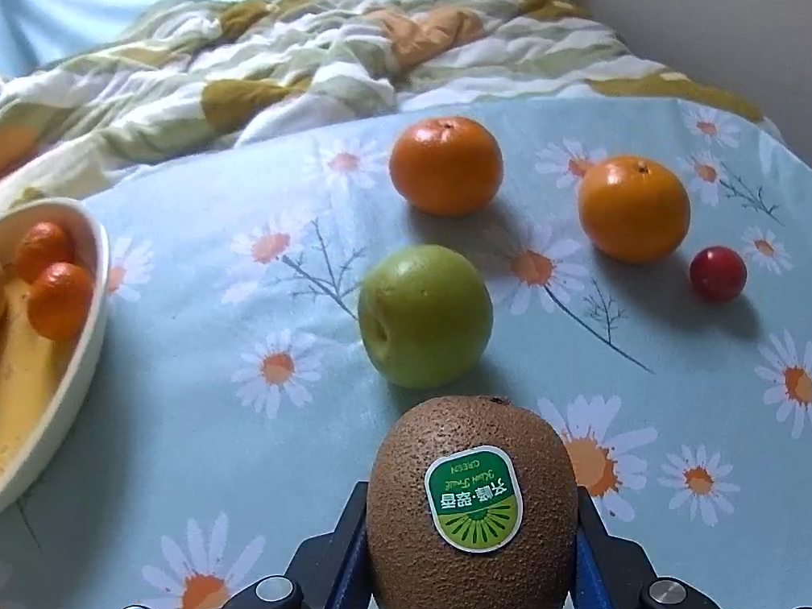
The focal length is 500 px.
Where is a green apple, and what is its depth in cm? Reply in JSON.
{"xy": [424, 300], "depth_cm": 16.5}
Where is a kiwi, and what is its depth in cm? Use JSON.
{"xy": [469, 581], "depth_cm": 8.8}
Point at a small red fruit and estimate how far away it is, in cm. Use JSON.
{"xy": [715, 271], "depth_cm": 22.6}
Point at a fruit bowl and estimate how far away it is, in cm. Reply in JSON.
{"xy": [80, 359], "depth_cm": 15.2}
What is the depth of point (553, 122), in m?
0.315
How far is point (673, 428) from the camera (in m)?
0.202
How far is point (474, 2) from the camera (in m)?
0.791
